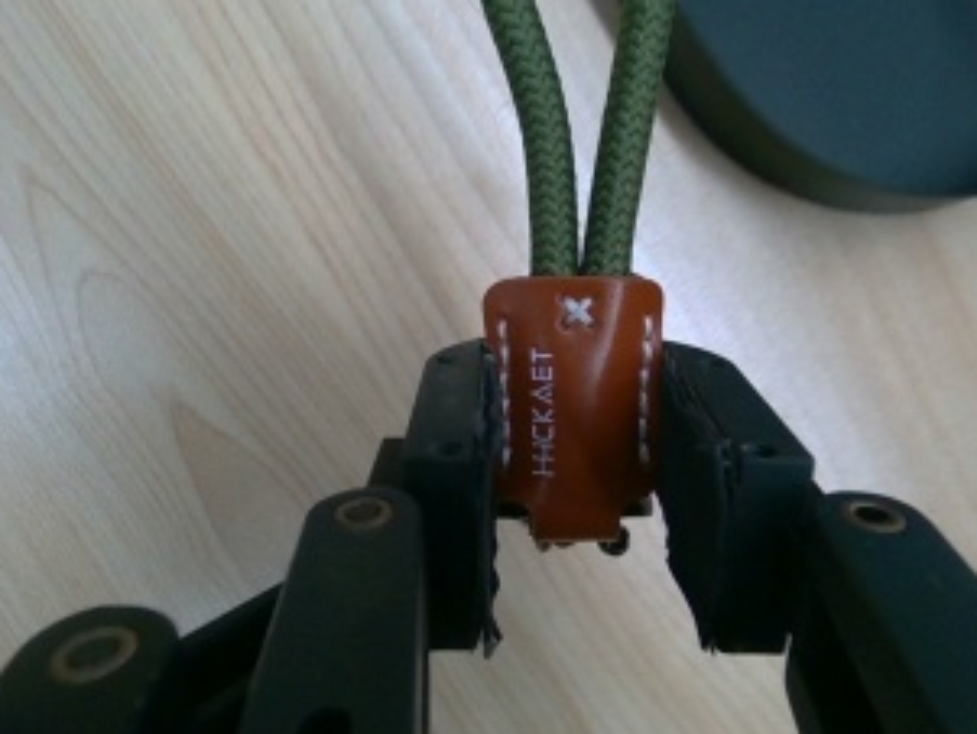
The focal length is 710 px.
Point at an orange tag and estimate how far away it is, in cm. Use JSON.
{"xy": [569, 326], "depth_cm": 9.3}
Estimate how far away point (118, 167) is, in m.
0.188
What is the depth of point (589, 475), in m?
0.096
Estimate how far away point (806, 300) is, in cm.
20.3
